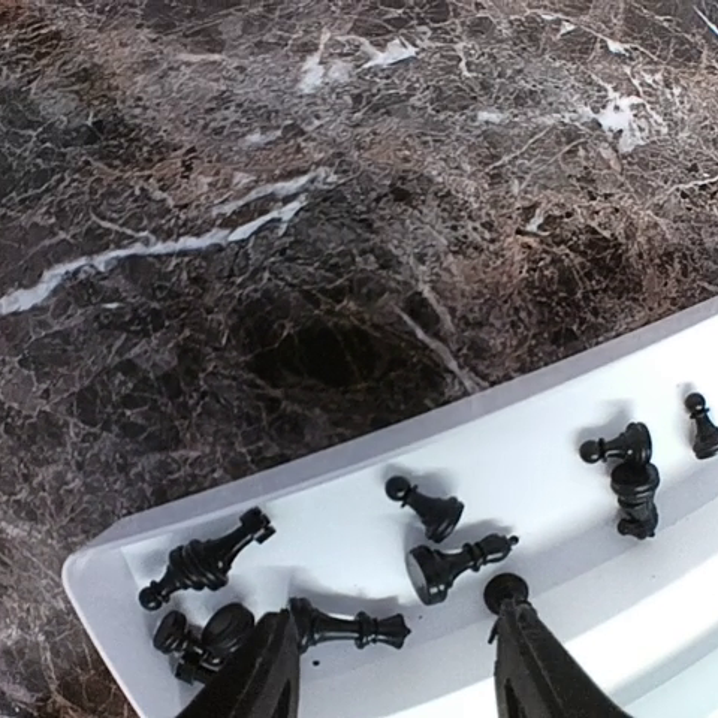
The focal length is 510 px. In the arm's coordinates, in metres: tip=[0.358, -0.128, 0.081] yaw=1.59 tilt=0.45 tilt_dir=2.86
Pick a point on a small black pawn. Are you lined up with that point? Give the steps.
Small black pawn: pixel (439, 515)
Where the gripper would land: (367, 533)
Offset right in the picture ≈ 0.020 m
Offset up in the picture ≈ 0.008 m
Picture right, in the arm's axes = (cos(yaw), sin(yaw)) = (cos(1.59), sin(1.59)) = (-0.019, 1.000)
Picture up, in the arm's axes = (-sin(yaw), cos(yaw)) = (-1.000, -0.019)
Move = offset right * picture right + offset up * picture up = 0.020 * (-0.019, 1.000) + 0.008 * (-1.000, -0.019) = (-0.008, 0.020) m
Target = tip + move = (0.358, -0.128) + (-0.008, 0.020) = (0.350, -0.108) m
Distance to move = sqrt((-0.008)^2 + 0.020^2) = 0.022 m
Lined up (within 0.02 m)? 0.022 >= 0.02, so no
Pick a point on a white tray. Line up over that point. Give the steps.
White tray: pixel (712, 617)
Where the gripper would land: (367, 533)
Offset right in the picture ≈ 0.151 m
Offset up in the picture ≈ -0.061 m
Picture right, in the arm's axes = (cos(yaw), sin(yaw)) = (cos(1.59), sin(1.59)) = (-0.019, 1.000)
Picture up, in the arm's axes = (-sin(yaw), cos(yaw)) = (-1.000, -0.019)
Move = offset right * picture right + offset up * picture up = 0.151 * (-0.019, 1.000) + (-0.061) * (-1.000, -0.019) = (0.058, 0.152) m
Target = tip + move = (0.358, -0.128) + (0.058, 0.152) = (0.416, 0.024) m
Distance to move = sqrt(0.058^2 + 0.152^2) = 0.163 m
Lined up to begin with (within 0.02 m)? 0.163 >= 0.02, so no
